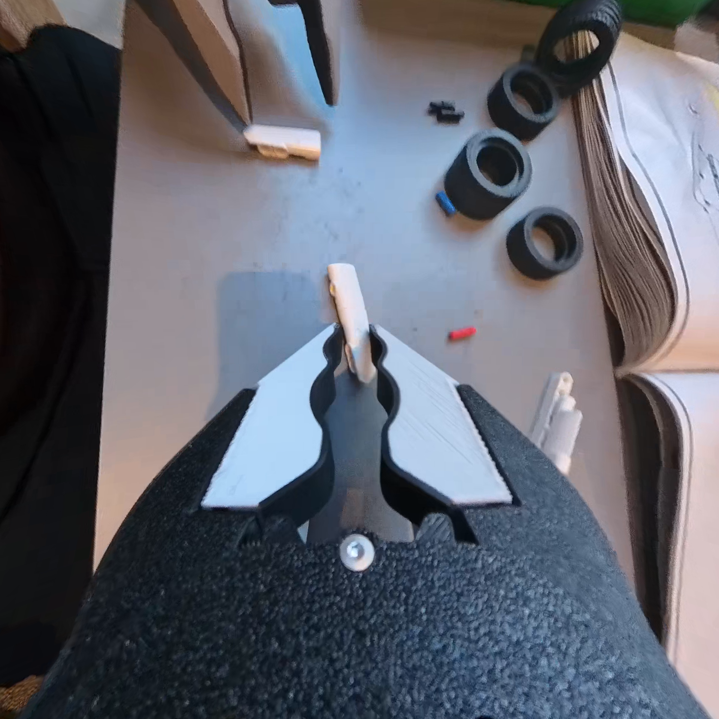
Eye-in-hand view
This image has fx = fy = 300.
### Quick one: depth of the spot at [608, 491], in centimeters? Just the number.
17.7

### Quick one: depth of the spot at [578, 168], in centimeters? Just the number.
20.8

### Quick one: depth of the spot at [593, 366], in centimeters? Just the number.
18.8

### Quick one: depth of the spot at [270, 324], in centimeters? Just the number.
14.8

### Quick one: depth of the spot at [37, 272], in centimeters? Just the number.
19.3

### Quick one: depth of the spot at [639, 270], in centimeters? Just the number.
17.6

